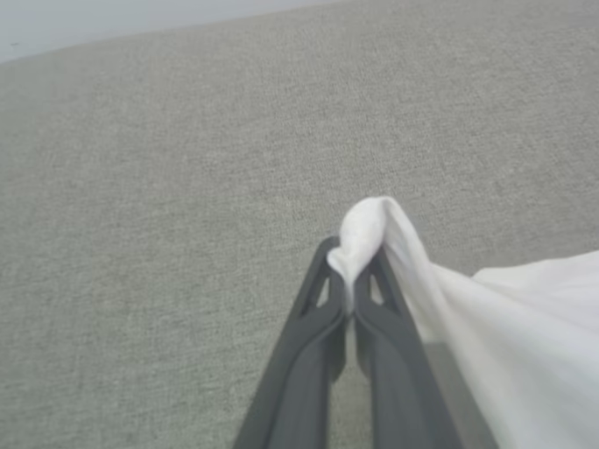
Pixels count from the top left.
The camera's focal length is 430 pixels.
The z-distance from the camera to pixel (439, 170) is 20 cm.
Pixel (223, 263) has a depth from the camera of 19 cm.
Pixel (137, 280) sits 20 cm from the camera.
The distance between the lens and pixel (412, 75) is 26 cm.
